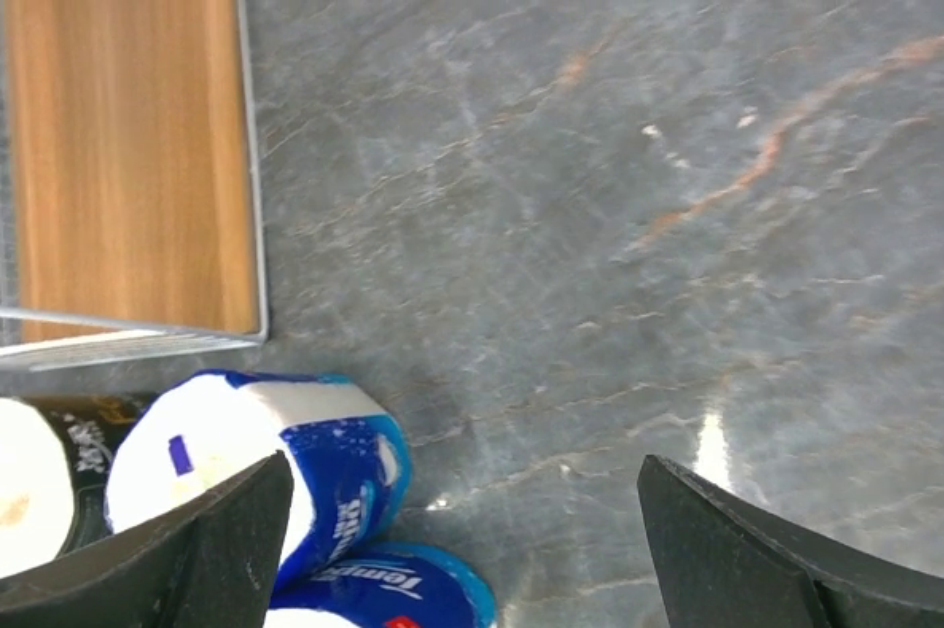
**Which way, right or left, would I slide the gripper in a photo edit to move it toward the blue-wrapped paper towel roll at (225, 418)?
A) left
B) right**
A

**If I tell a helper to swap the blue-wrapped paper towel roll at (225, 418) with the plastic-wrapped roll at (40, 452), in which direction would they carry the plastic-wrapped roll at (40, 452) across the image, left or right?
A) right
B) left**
A

